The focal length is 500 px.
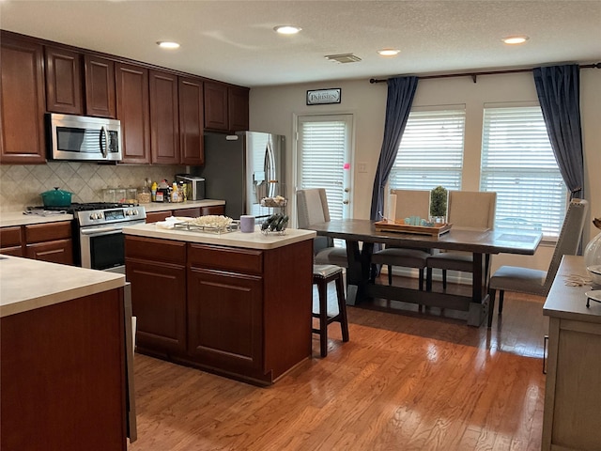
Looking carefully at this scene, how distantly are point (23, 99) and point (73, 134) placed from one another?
464 mm

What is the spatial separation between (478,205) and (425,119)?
1260mm

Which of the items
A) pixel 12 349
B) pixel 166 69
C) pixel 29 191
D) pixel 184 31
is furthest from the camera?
pixel 166 69

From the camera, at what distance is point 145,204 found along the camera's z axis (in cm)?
504

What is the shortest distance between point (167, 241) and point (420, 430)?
5.83 feet

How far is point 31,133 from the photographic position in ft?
12.9

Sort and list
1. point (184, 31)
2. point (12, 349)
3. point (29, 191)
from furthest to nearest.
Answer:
point (29, 191) → point (184, 31) → point (12, 349)

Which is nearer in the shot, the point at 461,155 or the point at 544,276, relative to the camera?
the point at 544,276

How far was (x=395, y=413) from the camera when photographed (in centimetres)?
257

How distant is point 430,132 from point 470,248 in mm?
2149

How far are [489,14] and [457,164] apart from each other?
229cm

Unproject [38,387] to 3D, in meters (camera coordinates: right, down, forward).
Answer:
(-0.79, 0.49, 1.49)

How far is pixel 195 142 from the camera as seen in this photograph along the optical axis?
5.58 m

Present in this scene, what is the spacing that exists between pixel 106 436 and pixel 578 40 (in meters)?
4.05

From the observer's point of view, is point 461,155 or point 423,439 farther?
point 461,155

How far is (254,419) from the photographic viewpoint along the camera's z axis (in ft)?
8.20

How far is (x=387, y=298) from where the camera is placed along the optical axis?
4434 millimetres

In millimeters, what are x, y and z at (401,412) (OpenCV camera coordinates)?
(524, 973, 2582)

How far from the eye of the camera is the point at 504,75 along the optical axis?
4.90m

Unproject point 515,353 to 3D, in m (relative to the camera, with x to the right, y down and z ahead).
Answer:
(1.47, 0.88, 3.39)

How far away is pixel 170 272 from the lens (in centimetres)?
305

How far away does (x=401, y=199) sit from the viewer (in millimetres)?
5008

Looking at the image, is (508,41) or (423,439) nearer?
(423,439)
